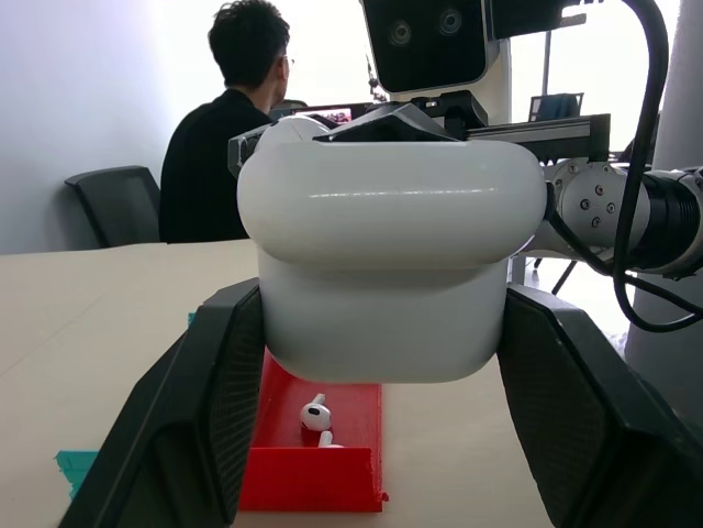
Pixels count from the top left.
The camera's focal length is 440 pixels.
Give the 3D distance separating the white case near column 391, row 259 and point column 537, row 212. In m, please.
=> 0.03
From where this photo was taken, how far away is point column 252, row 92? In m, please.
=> 1.03
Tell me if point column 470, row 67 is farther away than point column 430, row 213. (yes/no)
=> yes
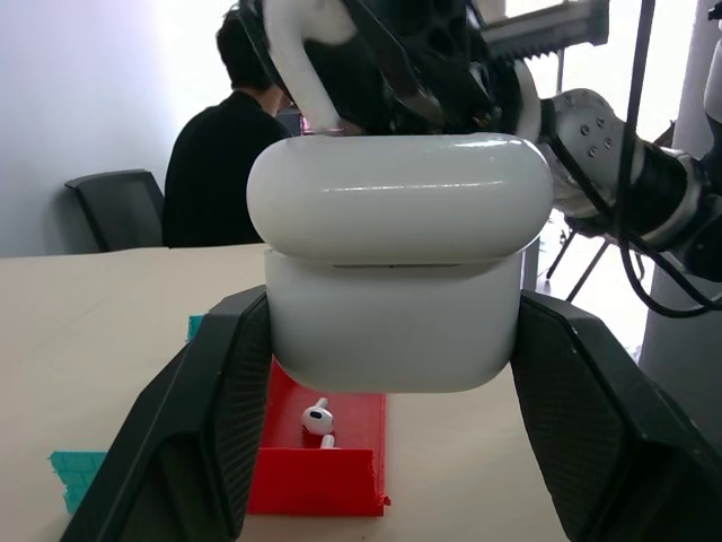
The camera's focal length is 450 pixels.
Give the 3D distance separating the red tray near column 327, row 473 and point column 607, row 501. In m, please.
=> 0.15
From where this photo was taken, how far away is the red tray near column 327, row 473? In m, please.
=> 0.19
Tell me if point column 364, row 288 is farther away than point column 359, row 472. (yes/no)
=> no
